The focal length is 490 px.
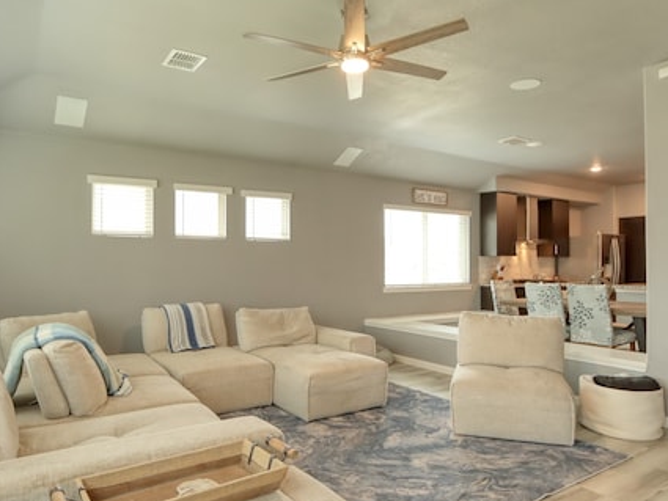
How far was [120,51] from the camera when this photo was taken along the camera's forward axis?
3451mm

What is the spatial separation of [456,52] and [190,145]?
9.98 ft

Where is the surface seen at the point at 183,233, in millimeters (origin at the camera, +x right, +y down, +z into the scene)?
(-1659, -189, 5433)

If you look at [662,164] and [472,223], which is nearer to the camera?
[662,164]

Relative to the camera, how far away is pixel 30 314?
4.57m

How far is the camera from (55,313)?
4681 mm

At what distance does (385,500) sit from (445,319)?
4.68 meters

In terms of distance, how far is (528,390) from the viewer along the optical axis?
3438 mm

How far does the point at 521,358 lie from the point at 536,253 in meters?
5.90

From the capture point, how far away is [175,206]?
5376 mm

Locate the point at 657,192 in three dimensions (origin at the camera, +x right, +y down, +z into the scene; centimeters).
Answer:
(251, -45, 372)

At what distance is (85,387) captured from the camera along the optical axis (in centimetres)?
290

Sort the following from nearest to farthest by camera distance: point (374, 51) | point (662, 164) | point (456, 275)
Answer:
point (374, 51)
point (662, 164)
point (456, 275)

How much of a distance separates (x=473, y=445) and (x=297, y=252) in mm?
3434

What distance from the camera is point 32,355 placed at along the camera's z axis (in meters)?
2.84

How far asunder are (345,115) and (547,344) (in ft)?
9.55

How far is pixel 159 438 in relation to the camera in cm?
194

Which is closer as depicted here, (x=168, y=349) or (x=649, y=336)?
(x=649, y=336)

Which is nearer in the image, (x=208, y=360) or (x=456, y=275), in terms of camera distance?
(x=208, y=360)

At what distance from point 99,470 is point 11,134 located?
157 inches

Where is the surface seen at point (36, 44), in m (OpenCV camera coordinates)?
(-1.99, -1.38, 3.34)

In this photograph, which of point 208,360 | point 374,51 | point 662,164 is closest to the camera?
point 374,51

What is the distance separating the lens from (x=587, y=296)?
470cm
